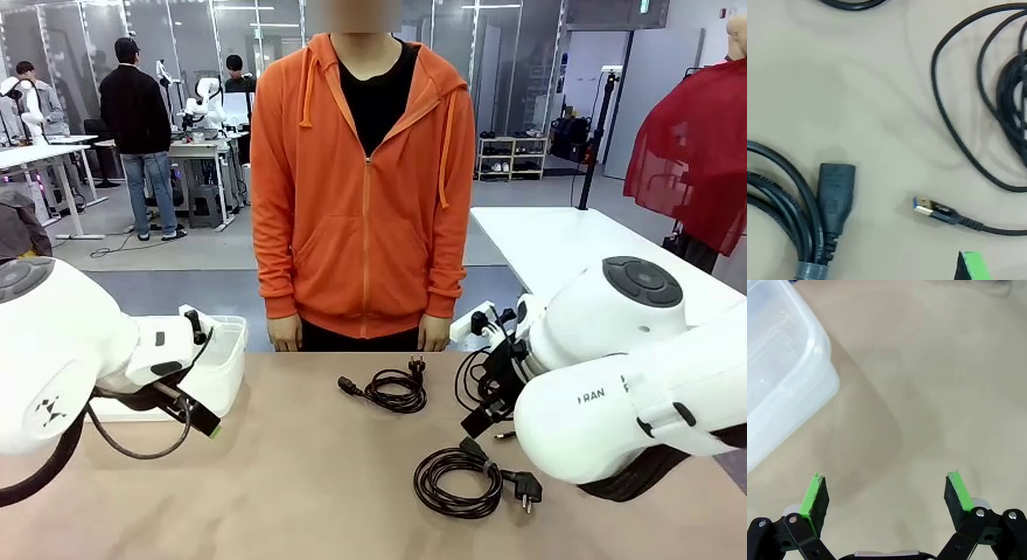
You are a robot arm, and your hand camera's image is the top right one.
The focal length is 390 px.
Question: How far apart, point to point, are the surface at 828,256 and the surface at 992,230?
1) 10.4 inches 2) 4.9 inches
Answer: 2

Question: How far apart, point to point, are the surface at 782,78 and the surface at 815,39?
1) 1.0 inches 2) 1.5 inches 3) 0.7 inches
Answer: 2

Question: How far apart, point to point, are the surface at 917,137 and the surface at 834,226?
1) 2.2 inches 2) 1.4 inches 3) 3.5 inches
Answer: 3

Question: Depth of the surface at 847,239 from the viewer?
1) 14.1 inches 2) 10.0 inches
Answer: 2

Question: Is the distance from the camera to the surface at 828,256 greater than the distance to the surface at 992,230?
1) No 2) Yes
Answer: 1

Question: What's the range from the camera to the surface at 815,39?
1) 6.3 inches 2) 3.8 inches 3) 10.6 inches 4) 17.8 inches
Answer: 3

Question: distance camera the surface at 917,137
1) 11.1 inches 2) 4.6 inches 3) 7.1 inches
Answer: 1

Question: Where along the depth axis is the surface at 782,78, counting from the camera?
1) 20.7 inches 2) 42.1 inches 3) 10.1 inches 4) 85.8 inches
Answer: 3

